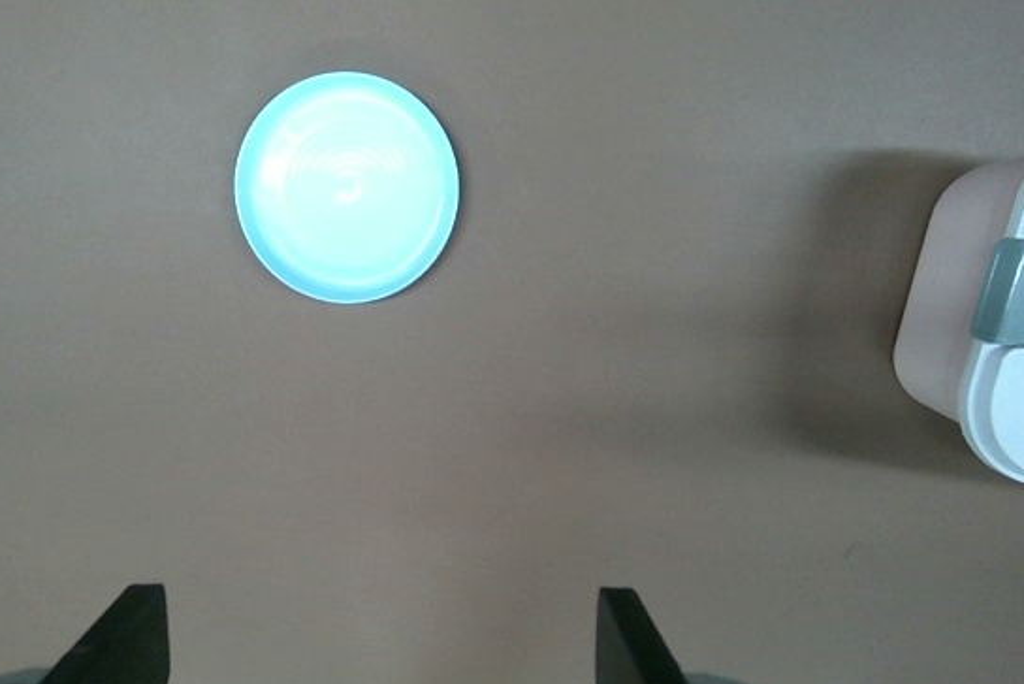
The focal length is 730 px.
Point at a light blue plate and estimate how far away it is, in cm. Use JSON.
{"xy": [349, 176], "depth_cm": 60.2}
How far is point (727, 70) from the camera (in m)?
0.577
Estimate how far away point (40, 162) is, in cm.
62.8
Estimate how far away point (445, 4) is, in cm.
58.2
